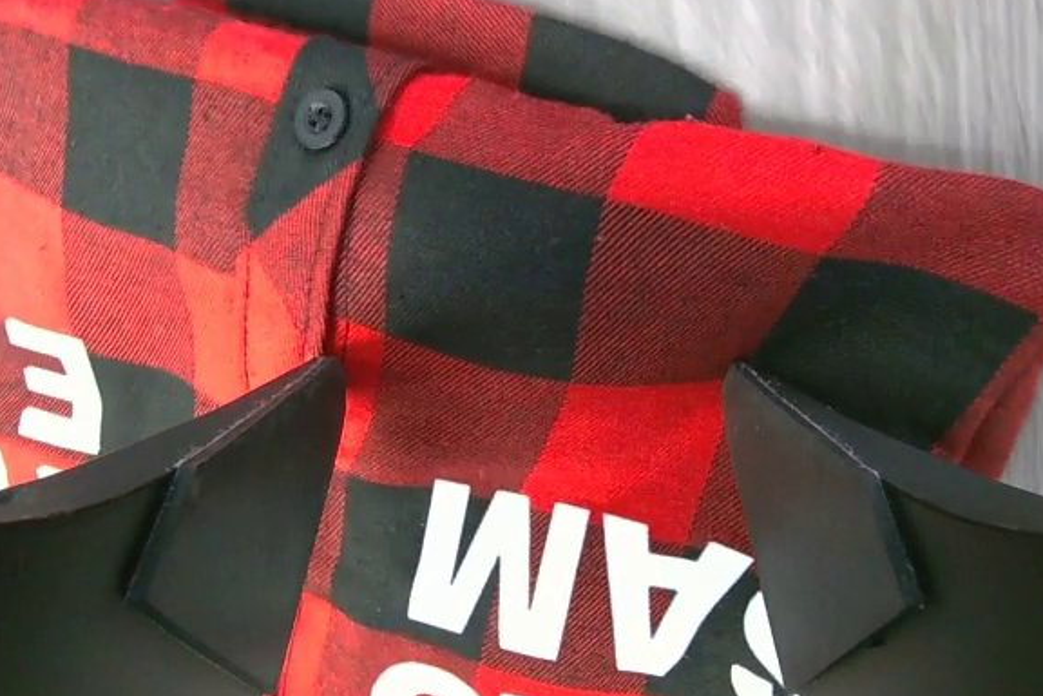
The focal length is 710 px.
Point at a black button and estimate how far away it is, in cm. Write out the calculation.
Location: (323, 116)
Edges: (301, 142), (340, 94)
Size in the image = √((340 − 301)² + (142 − 94)²) = 62 px
Actual size ≈ 1.2 cm
Distance = focal length × actual size / size in the image = 710 × 1.2 / 62 = 13.7 cm
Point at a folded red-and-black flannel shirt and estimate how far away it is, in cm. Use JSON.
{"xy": [504, 278], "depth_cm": 13.5}
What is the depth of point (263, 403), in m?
0.117
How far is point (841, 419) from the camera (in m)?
0.110
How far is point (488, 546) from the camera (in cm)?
15.4
